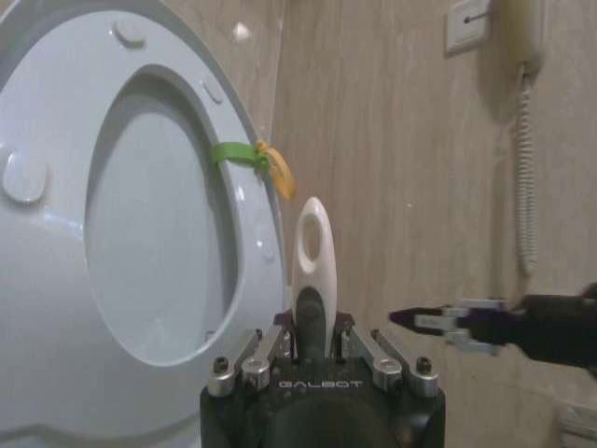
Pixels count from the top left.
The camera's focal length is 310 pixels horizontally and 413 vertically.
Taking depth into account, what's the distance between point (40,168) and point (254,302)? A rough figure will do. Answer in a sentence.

They're about 0.27 metres apart.

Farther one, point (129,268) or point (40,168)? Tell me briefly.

Farther: point (129,268)

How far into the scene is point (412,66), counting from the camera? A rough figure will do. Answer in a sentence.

It's roughly 0.75 metres from the lens.

